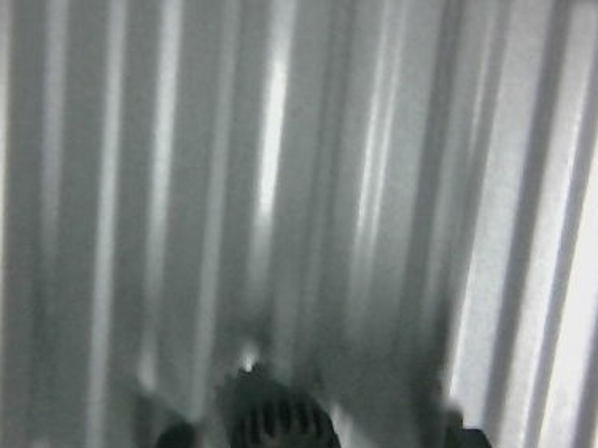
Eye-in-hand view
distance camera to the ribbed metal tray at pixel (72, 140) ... 13.6 cm
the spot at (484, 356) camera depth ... 15.4 cm
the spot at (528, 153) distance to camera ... 14.5 cm
